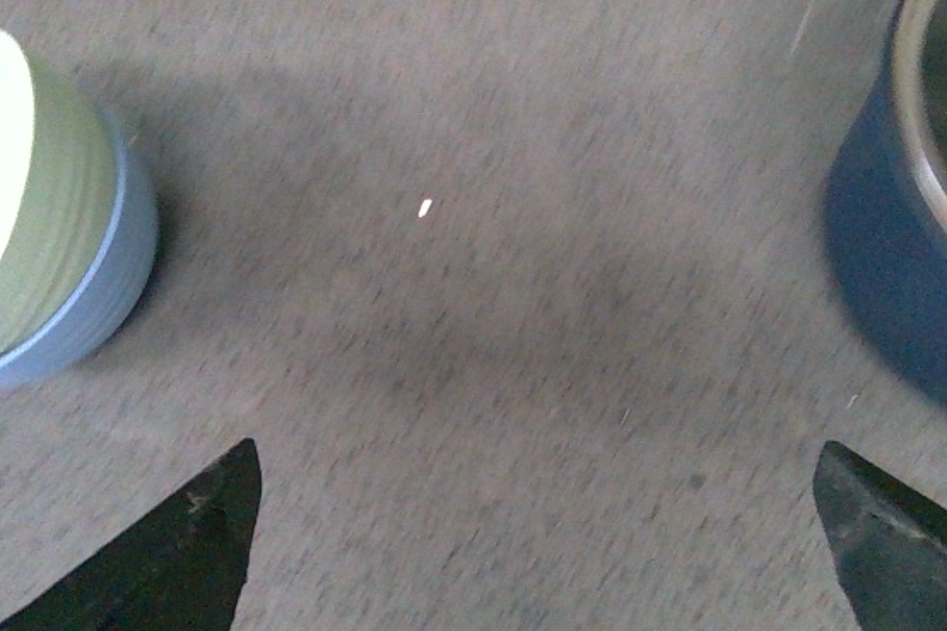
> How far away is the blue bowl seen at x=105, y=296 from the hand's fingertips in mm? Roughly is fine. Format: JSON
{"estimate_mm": 226}
